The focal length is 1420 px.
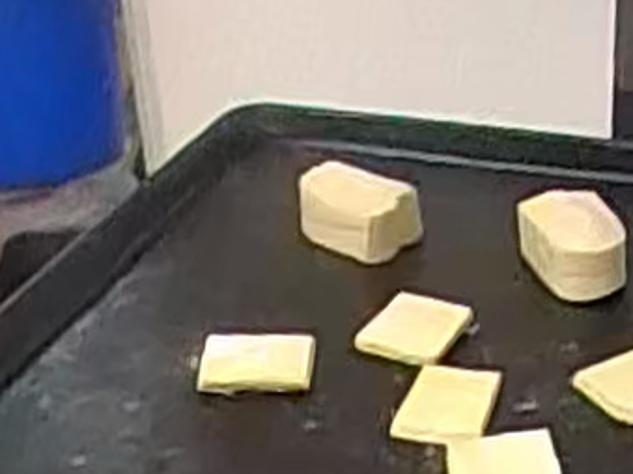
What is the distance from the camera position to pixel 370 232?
881 mm

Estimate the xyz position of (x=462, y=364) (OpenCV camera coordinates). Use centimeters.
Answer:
(7.8, 6.9, 75.9)

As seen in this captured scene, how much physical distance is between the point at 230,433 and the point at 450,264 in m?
0.355

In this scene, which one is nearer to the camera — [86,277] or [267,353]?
[267,353]

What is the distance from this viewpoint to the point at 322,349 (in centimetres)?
78.1

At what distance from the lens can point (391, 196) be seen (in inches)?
34.38

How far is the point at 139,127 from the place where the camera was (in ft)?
7.634

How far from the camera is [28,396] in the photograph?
77.2 centimetres

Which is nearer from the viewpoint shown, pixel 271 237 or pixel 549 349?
pixel 549 349

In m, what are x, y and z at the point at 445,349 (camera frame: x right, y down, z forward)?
(0.070, 0.061, 0.767)

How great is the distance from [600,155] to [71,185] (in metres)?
1.553

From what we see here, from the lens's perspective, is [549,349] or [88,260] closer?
[549,349]

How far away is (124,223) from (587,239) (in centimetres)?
29.0

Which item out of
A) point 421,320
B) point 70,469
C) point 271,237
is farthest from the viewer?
point 271,237

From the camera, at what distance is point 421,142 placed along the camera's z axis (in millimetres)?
998

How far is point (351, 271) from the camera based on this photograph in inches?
34.32

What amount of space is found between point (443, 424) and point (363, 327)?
0.096 metres

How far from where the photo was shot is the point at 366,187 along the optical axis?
0.875 m

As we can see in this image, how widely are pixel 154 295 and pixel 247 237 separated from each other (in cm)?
7.7

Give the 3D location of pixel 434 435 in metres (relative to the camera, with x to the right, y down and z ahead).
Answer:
(0.059, 0.099, 0.706)

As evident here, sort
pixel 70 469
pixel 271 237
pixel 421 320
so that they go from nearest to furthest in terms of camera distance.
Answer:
pixel 70 469 < pixel 421 320 < pixel 271 237

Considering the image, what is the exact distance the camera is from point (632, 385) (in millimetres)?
724

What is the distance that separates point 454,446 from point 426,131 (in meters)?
0.348
